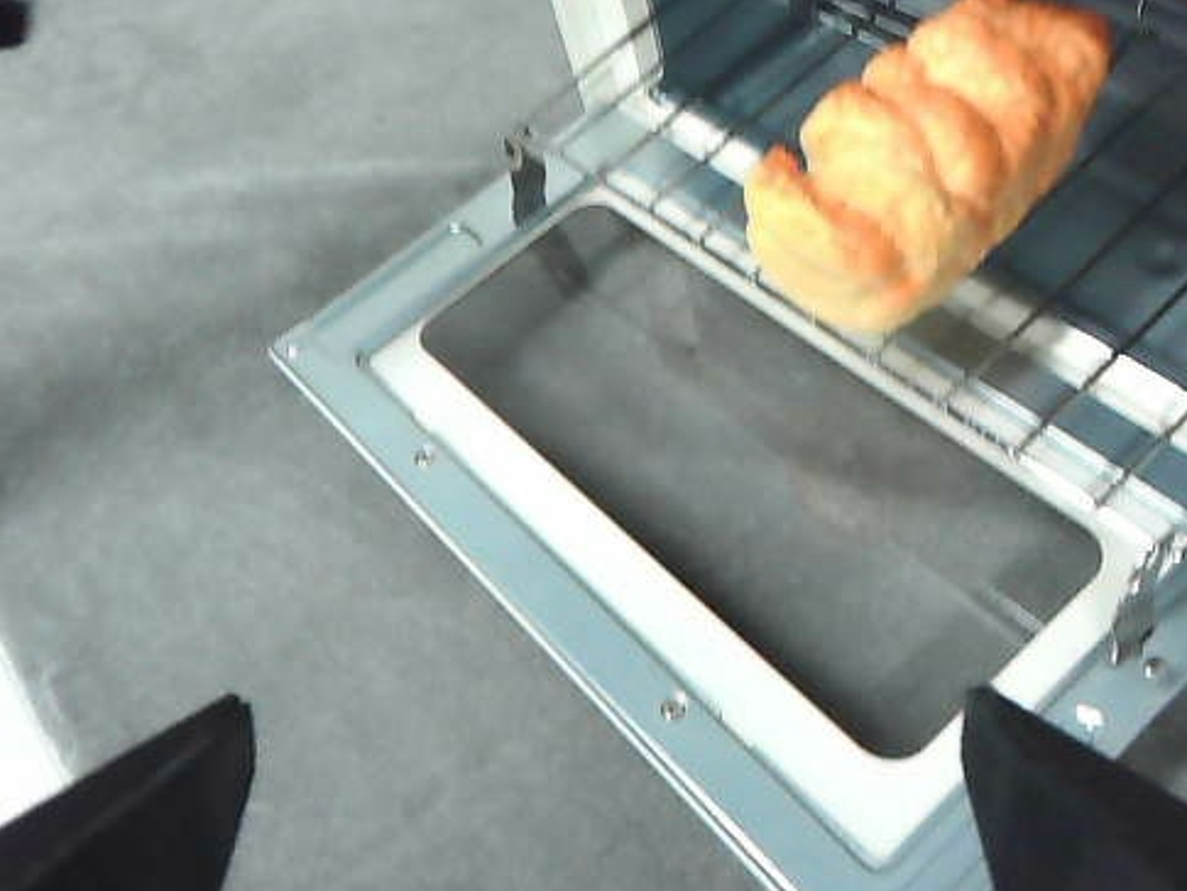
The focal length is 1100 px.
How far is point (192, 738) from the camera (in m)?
0.109
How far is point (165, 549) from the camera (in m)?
0.410
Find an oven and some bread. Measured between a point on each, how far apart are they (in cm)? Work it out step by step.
Oven: pixel (774, 527), depth ≈ 36.1 cm
Bread: pixel (933, 152), depth ≈ 27.4 cm
Difference in the image plane ≈ 10.1 cm
Depth difference = 36.1 - 27.4 = 8.7 cm
Distance = sqrt(difference in the image plane^2 + depth difference^2) = sqrt(10.1^2 + 8.7^2) = 13.3 cm
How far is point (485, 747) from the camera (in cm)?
34.2
